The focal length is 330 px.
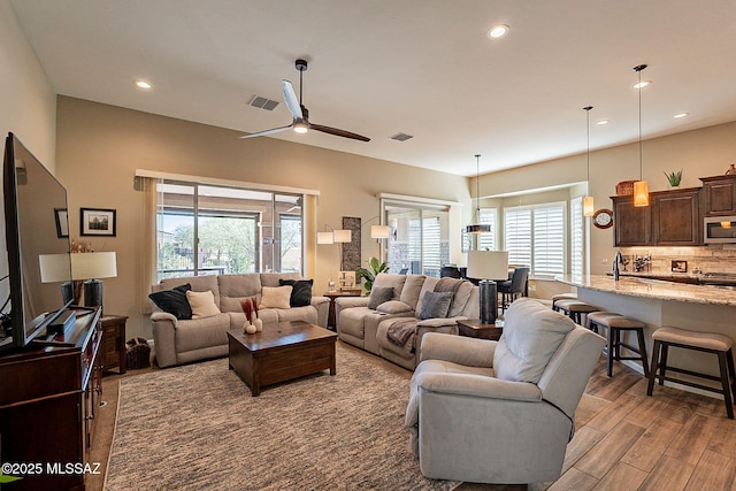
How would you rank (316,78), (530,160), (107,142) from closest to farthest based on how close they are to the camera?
(316,78) → (107,142) → (530,160)

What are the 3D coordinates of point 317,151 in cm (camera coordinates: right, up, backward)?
(-93, 175, -616)

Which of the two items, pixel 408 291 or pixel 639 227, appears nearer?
pixel 408 291

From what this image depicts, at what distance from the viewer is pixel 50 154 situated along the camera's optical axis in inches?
148

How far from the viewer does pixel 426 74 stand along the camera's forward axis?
3531 millimetres

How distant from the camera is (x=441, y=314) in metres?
3.79

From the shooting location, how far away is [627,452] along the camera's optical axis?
7.26 ft

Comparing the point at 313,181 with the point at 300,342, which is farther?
the point at 313,181

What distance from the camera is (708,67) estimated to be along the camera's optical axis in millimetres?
3385

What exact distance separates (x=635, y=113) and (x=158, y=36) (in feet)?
18.9

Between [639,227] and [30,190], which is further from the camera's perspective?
[639,227]

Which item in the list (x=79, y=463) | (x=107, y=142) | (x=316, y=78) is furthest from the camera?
(x=107, y=142)

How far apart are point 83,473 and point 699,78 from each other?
628 centimetres

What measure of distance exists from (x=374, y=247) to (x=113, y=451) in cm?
524

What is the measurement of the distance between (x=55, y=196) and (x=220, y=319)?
214cm

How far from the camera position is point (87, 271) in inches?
126

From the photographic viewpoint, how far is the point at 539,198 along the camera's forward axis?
8.00m

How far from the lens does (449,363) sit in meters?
2.46

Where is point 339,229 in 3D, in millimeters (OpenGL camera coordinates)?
(-544, 311, -6406)

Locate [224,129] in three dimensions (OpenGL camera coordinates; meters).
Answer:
(-2.25, 1.83, -5.21)

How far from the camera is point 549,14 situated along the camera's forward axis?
260 centimetres

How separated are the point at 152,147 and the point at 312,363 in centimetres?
376

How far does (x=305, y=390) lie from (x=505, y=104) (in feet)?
13.6
